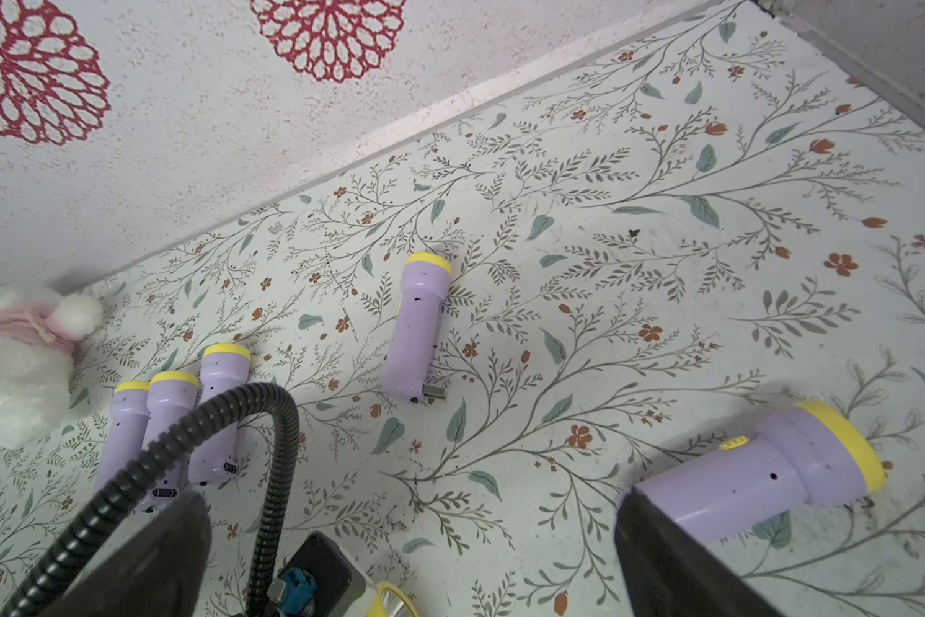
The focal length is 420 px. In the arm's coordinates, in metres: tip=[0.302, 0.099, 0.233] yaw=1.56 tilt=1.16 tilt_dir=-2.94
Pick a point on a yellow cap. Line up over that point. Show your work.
Yellow cap: at (834, 421)
Spot straight below the gripper: (566, 584)
Gap right in the picture ≈ 0.151 m
Gap up in the picture ≈ 0.062 m
Picture right, in the arm's axes = (cos(yaw), sin(yaw)) = (cos(1.56), sin(1.56)) = (0.011, 1.000)
Picture up, in the arm's axes = (-sin(yaw), cos(yaw)) = (-1.000, 0.011)
Move = gap right * picture right + gap up * picture up = 0.151 * (0.011, 1.000) + 0.062 * (-1.000, 0.011) = (-0.060, 0.152) m
New position = tip + move = (0.302, 0.099) + (-0.060, 0.152) = (0.242, 0.251) m
Length of the move = sqrt((-0.060)^2 + 0.152^2) = 0.163 m
Already lined up (within 0.02 m)? 0.163 >= 0.02, so no
